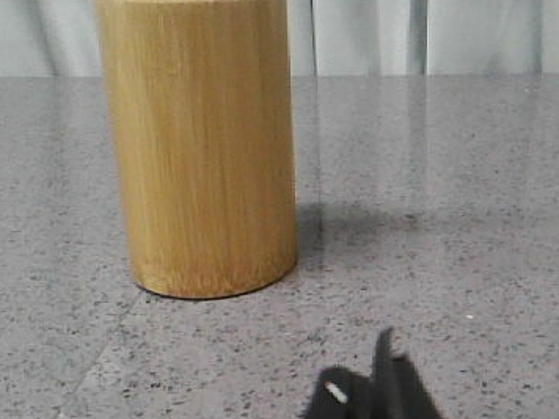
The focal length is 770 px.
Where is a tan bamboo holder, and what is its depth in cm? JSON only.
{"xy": [193, 52], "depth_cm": 30.6}
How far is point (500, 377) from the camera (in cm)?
28.5
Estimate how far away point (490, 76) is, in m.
0.75
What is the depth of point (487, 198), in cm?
45.1
